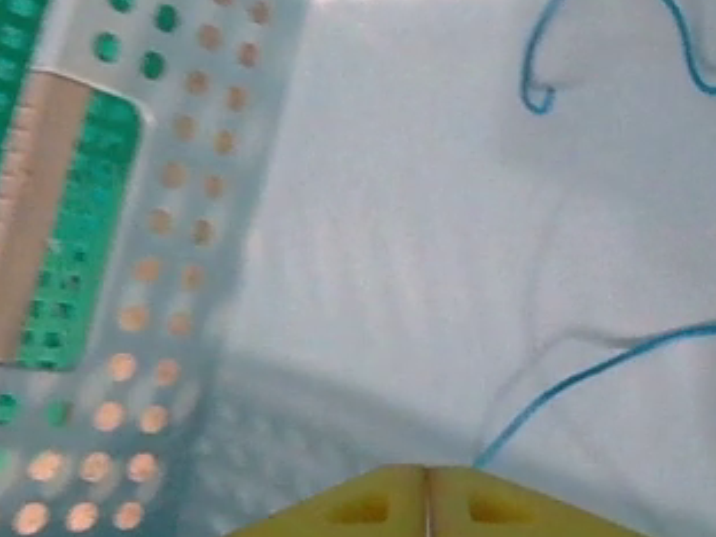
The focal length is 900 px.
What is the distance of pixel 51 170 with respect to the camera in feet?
0.823

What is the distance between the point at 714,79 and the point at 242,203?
0.153 m

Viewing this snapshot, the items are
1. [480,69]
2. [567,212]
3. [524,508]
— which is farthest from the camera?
[480,69]

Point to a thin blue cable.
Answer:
[689, 333]

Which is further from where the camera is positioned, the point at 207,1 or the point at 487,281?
the point at 207,1

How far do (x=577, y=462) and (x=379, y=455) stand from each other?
0.060m

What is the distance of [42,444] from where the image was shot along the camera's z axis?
0.261 m

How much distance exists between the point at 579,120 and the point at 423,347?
0.075 meters

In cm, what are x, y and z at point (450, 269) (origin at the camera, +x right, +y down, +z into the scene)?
(2.6, 0.0, 24.7)

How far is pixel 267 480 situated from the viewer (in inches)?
10.96

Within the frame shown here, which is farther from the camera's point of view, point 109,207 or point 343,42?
point 343,42

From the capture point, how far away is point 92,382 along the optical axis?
0.883ft

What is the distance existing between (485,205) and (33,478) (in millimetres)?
146

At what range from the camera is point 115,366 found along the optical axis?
273mm

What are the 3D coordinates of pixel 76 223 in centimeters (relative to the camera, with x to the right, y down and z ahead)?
(-7.9, -1.3, 25.9)

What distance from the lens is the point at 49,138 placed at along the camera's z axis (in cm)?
24.9

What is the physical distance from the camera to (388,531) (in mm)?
79

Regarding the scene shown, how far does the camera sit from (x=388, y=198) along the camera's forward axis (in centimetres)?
26.5
